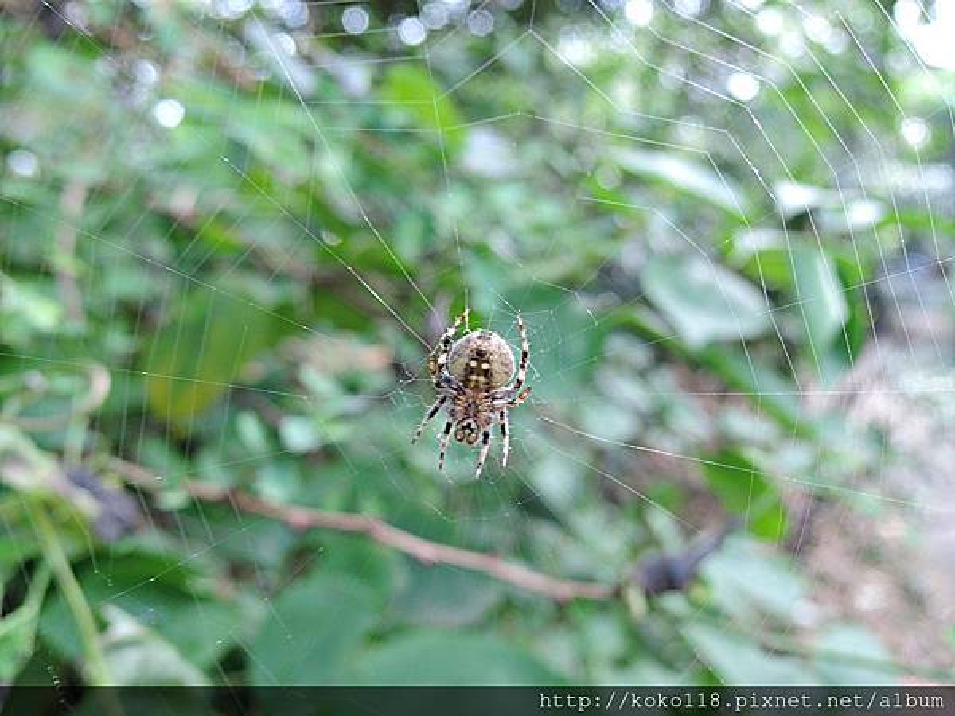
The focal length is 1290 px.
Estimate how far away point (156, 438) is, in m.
0.355
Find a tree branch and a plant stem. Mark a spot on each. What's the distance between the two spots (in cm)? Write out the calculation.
Tree branch: at (387, 540), depth ≈ 31.0 cm
Plant stem: at (72, 597), depth ≈ 28.0 cm
Offset in the image plane ≈ 6.7 cm
Depth offset = 31.0 - 28.0 = 3.0 cm
Total distance = √(offset in the image plane² + depth offset²) = √(6.7² + 3.0²) = 7.3 cm
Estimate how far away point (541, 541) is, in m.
0.369
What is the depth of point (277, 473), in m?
0.330
